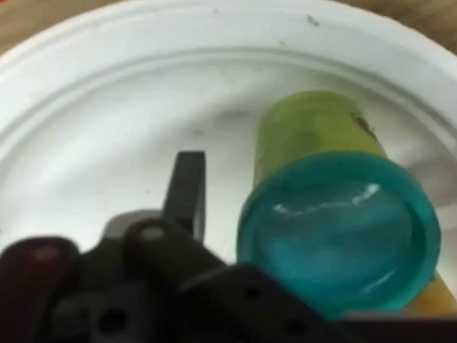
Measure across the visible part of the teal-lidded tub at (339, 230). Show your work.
Real size ≈ 4.4 cm
Edges: (242, 210), (429, 198)
Apparent size = √((429 - 242)² + (210 - 198)²) = 187 px
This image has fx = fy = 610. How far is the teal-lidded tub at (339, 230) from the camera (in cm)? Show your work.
Distance from the camera = focal length · real size / apparent size = 610 · 4.4 / 187 = 14.4 cm
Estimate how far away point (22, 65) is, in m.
0.17
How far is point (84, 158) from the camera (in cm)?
19.7
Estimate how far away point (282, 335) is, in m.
0.08
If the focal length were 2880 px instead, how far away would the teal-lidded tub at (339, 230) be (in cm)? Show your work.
Distance from the camera = focal length · real size / apparent size = 2880 · 4.4 / 187 = 67.8 cm
